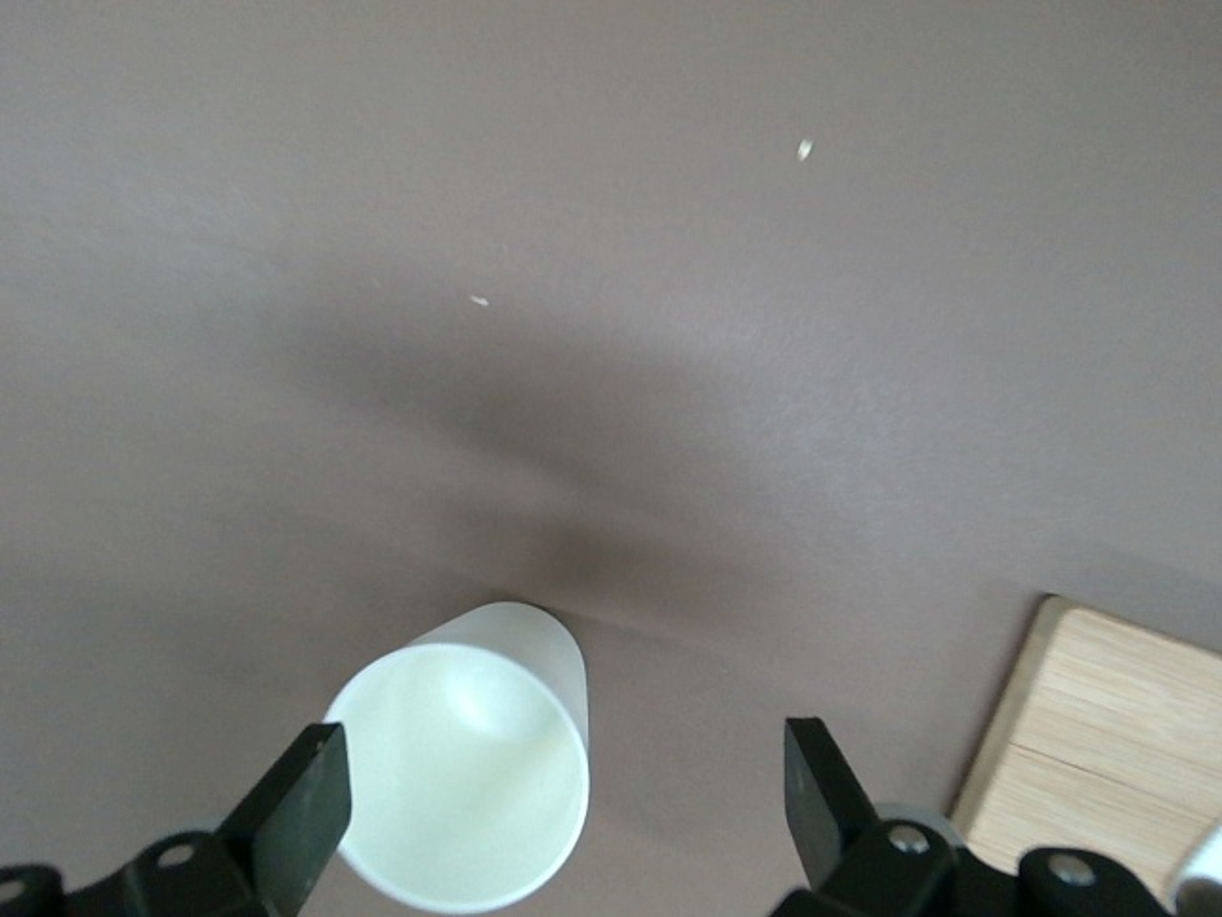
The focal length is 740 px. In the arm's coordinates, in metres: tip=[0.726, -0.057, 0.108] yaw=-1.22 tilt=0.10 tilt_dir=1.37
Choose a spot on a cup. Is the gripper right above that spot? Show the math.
Cup: at (468, 721)
Where the gripper would land: (608, 603)
Gap right in the picture ≈ -0.053 m
Gap up in the picture ≈ -0.043 m
Picture right, in the arm's axes = (cos(yaw), sin(yaw)) = (cos(-1.22), sin(-1.22)) = (0.344, -0.939)
Picture up, in the arm's axes = (-sin(yaw), cos(yaw)) = (0.939, 0.344)
Move = gap right × picture right + gap up × picture up = -0.053 × (0.344, -0.939) + (-0.043) × (0.939, 0.344) = (-0.059, 0.035) m
New position = tip + move = (0.726, -0.057) + (-0.059, 0.035) = (0.667, -0.022) m
Length of the move = √((-0.059)² + 0.035²) = 0.069 m
Lined up (within 0.02 m)? 0.069 ≥ 0.02, so no
